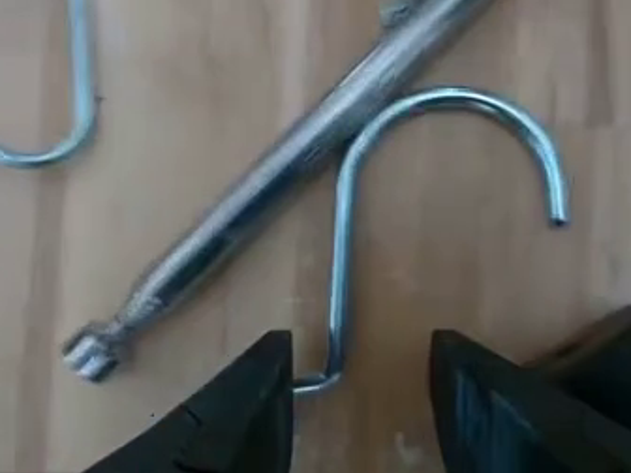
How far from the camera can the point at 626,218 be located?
108 mm

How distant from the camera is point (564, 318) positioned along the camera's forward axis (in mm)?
108

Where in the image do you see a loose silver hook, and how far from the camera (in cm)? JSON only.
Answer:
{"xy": [350, 228], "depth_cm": 11.4}

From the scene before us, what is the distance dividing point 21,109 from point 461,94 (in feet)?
0.293

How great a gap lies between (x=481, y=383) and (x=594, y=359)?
0.069 feet

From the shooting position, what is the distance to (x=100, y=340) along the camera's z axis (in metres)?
0.113

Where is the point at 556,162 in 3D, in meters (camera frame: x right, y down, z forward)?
(0.043, -0.013, 0.110)

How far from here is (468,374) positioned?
0.086 m

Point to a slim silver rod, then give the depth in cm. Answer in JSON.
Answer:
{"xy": [323, 130], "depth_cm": 11.2}

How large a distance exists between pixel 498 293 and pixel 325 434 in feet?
0.134

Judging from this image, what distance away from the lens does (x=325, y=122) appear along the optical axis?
11.2 cm

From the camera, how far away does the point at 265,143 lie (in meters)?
0.119

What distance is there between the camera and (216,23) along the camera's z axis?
0.122 metres

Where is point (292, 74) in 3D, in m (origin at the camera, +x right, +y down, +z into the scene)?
(-0.005, -0.032, 0.119)

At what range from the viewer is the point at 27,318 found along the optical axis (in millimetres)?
122

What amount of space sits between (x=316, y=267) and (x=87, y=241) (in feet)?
0.154
